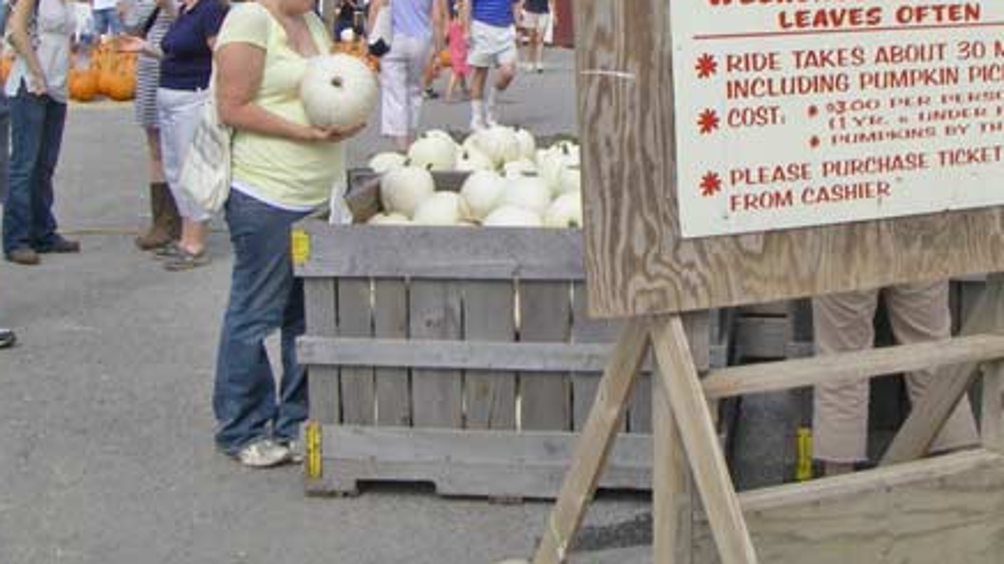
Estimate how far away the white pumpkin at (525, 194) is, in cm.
597.7
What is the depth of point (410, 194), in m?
6.17
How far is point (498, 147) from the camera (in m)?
7.14
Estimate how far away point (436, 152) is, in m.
6.91
